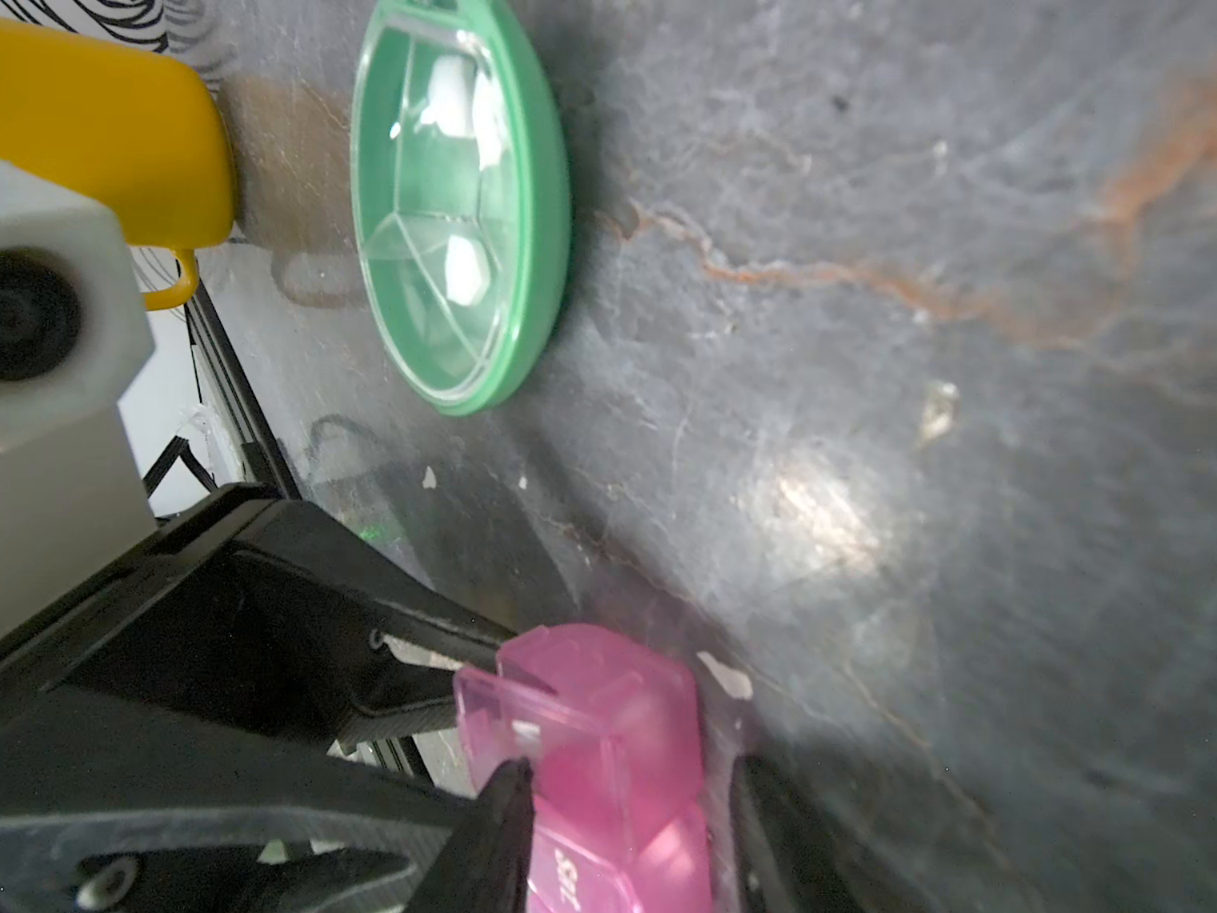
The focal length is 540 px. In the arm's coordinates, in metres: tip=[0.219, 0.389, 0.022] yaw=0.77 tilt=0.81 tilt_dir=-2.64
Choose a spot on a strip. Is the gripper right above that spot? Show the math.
Strip: at (609, 749)
Going straight down, the gripper lands at: (634, 783)
Error right in the picture ≈ 0.002 m
Error up in the picture ≈ 0.013 m
Picture right, in the arm's axes = (cos(yaw), sin(yaw)) = (cos(0.77), sin(0.77)) = (0.718, 0.696)
Picture up, in the arm's axes = (-sin(yaw), cos(yaw)) = (-0.696, 0.718)
Move = error right × picture right + error up × picture up = 0.002 × (0.718, 0.696) + 0.013 × (-0.696, 0.718) = (-0.008, 0.011) m
Target = tip + move = (0.219, 0.389) + (-0.008, 0.011) = (0.211, 0.400) m
Distance to move = √((-0.008)² + 0.011²) = 0.014 m
Lined up (within 0.02 m)? 0.014 < 0.02, so yes
